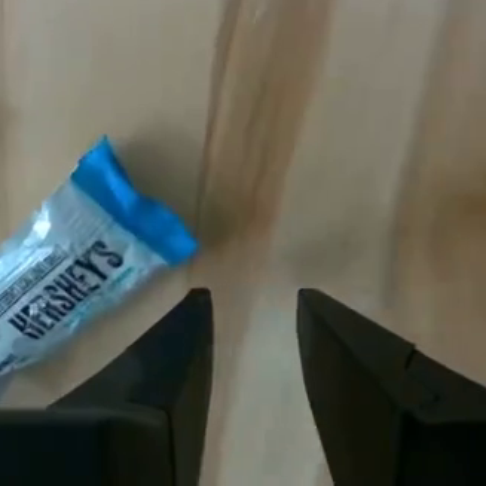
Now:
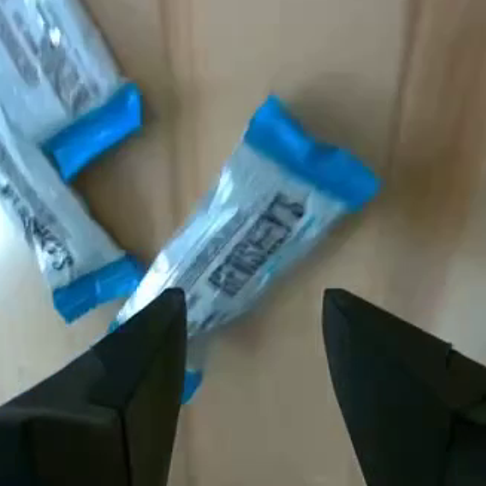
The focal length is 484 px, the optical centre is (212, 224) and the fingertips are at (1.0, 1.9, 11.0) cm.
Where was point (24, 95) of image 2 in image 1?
out of view
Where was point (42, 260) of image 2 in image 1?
out of view
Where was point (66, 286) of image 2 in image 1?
out of view
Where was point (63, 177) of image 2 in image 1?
out of view
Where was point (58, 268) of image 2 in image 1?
out of view
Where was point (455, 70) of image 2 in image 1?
[255, 131]
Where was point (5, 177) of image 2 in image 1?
out of view
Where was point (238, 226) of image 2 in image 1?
[50, 267]
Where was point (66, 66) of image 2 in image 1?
out of view
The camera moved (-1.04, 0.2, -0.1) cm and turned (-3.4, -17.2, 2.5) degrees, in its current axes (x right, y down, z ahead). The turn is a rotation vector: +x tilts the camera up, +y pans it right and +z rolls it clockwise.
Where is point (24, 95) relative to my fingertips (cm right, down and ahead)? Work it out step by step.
In image 1: out of view, so can't triangulate
Depth ≈ 12.7 cm
Right of the camera = (x - centre x) * depth / focal length = (24 - 212) * 12.7 / 484 = -4.9 cm
Down from the camera = (y - centre y) * depth / focal length = (95 - 224) * 12.7 / 484 = -3.4 cm
From the fingertips = (right, down, depth) - fingertips = (-4.9, -3.4, 12.7) - (1.0, 1.9, 11.0) = (-5.9, -5.3, 1.7) cm
Would closing now pinch that exact spot? no
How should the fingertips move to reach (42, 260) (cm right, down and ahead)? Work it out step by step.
In image 1: out of view, so can't triangulate
Depth ≈ 15.0 cm
Right of the camera = (x - centre x) * depth / focal length = (42 - 212) * 15.0 / 484 = -5.3 cm
Down from the camera = (y - centre y) * depth / focal length = (260 - 224) * 15.0 / 484 = 1.1 cm
From the fingertips = (right, down, depth) - fingertips = (-5.3, 1.1, 15.0) - (1.0, 1.9, 11.0) = (-6.3, -0.8, 4.0) cm
Would closing now pinch that exact spot? no
